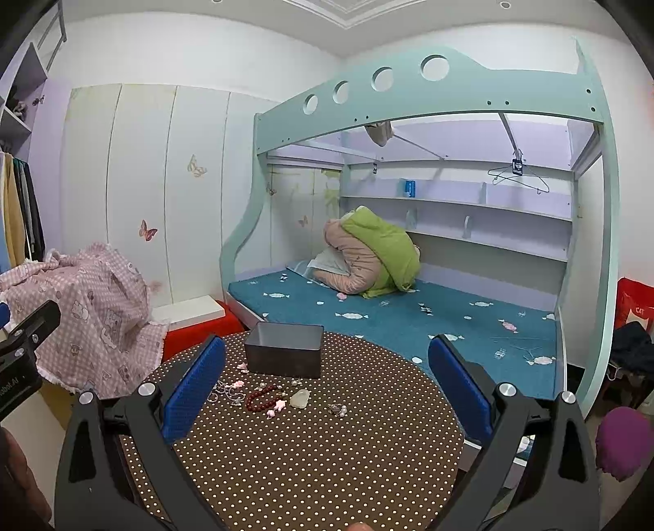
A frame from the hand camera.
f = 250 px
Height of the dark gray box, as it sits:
3 in
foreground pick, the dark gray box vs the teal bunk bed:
the dark gray box
